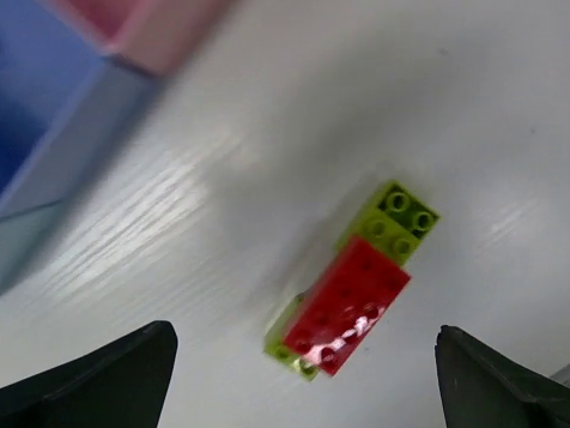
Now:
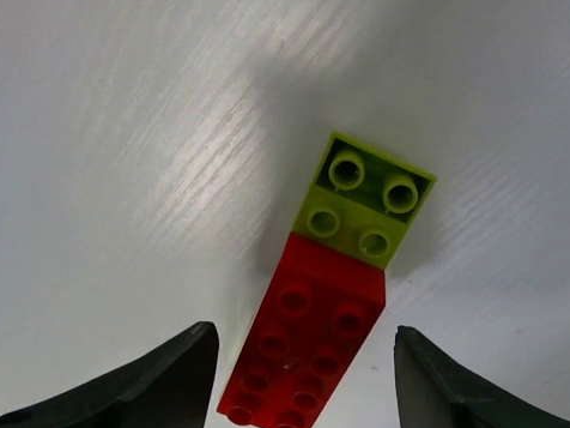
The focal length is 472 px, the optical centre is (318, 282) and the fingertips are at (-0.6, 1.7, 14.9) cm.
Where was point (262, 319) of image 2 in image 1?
[328, 281]
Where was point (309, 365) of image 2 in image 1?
[352, 319]
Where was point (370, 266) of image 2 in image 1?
[397, 260]
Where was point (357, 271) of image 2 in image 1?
[391, 261]
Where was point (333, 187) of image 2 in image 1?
[386, 209]
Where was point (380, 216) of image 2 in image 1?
[406, 231]
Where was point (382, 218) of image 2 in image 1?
[407, 233]
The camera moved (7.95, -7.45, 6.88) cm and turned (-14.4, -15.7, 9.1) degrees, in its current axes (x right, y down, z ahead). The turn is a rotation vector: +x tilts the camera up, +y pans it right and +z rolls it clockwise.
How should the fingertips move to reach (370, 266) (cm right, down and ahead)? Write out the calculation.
In image 1: (397, 260)
Lens distortion: small
With the camera's turn undone = (397, 260) rotated by (14.4, 15.7, -9.1) degrees = (533, 103)
Disparity in x = 533 - 370 = 163 px
Pixels from centre = 533 - 318 = 215 px
Depth = (focal length · move right - pixels from centre · move ahead) / disparity = (472 · 7.95 - 215 · 6.88) / 163 = (3752.4 - 1479.2) / 163 = 2273.2 / 163 = 13.9 cm
Right of the camera = (x - centre x) · depth / focal length = (370 - 318) · 13.9 / 472 = 1.5 cm
Down from the camera = (y - centre y) · depth / focal length = (266 - 282) · 13.9 / 472 = -0.5 cm
Offset = (right, down, depth) - fingertips = (1.5, -0.5, 13.9) - (-0.6, 1.7, 14.9) = (2.1, -2.2, -1.0) cm
Is that point where the fingertips would close? no
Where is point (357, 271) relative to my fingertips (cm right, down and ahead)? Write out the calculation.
In image 1: (391, 261)
Lens distortion: small
With the camera's turn undone = (391, 261) rotated by (14.4, 15.7, -9.1) degrees = (525, 106)
Disparity in x = 525 - 357 = 168 px
Pixels from centre = 525 - 318 = 207 px
Depth = (focal length · move right - pixels from centre · move ahead) / disparity = (472 · 7.95 - 207 · 6.88) / 168 = (3752.4 - 1424.16) / 168 = 2328.24 / 168 = 13.9 cm
Right of the camera = (x - centre x) · depth / focal length = (357 - 318) · 13.9 / 472 = 1.1 cm
Down from the camera = (y - centre y) · depth / focal length = (271 - 282) · 13.9 / 472 = -0.3 cm
Offset = (right, down, depth) - fingertips = (1.1, -0.3, 13.9) - (-0.6, 1.7, 14.9) = (1.7, -2.0, -1.0) cm
Is that point where the fingertips would close? no
